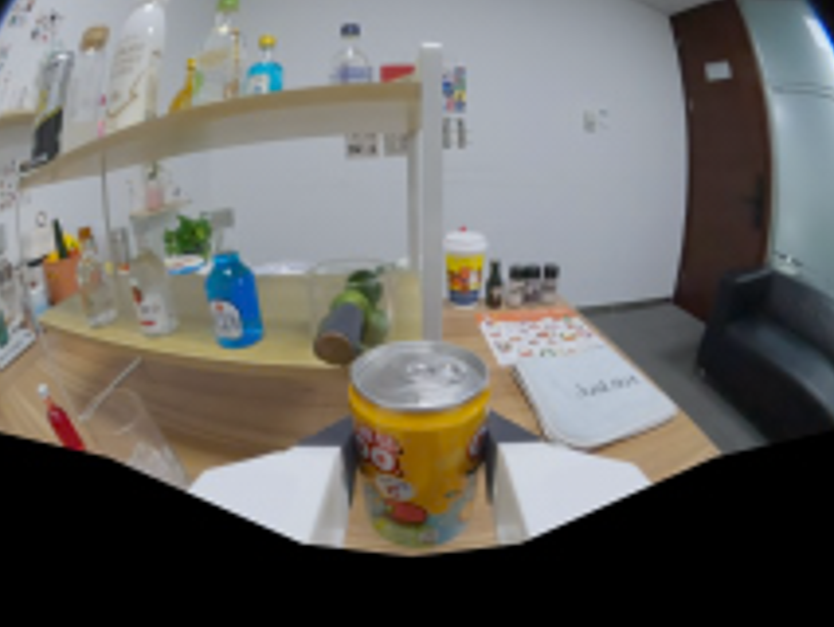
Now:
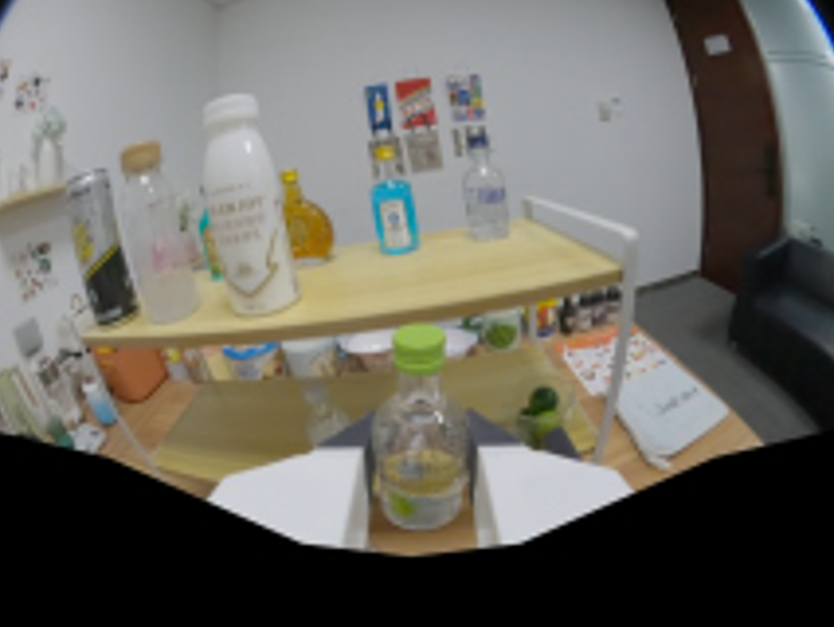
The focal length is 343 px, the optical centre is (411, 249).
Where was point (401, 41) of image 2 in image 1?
[394, 27]
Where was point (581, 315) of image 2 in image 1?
[510, 287]
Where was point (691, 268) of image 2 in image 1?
[664, 294]
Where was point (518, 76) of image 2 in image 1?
[506, 75]
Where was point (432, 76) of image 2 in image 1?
[419, 64]
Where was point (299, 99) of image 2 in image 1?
[287, 72]
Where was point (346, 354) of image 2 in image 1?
hidden
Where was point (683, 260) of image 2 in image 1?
[656, 285]
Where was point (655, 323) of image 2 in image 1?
[619, 342]
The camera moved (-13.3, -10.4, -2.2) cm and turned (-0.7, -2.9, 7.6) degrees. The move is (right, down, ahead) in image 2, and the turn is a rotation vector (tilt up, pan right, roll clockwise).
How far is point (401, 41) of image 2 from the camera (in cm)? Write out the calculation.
Same point in image 1: (394, 27)
Lens distortion: too large to triangulate
Depth by eye ≈ 178.4 cm
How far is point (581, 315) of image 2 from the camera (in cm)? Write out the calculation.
Same point in image 1: (510, 287)
Lens distortion: too large to triangulate
Depth by eye ≈ 68.3 cm
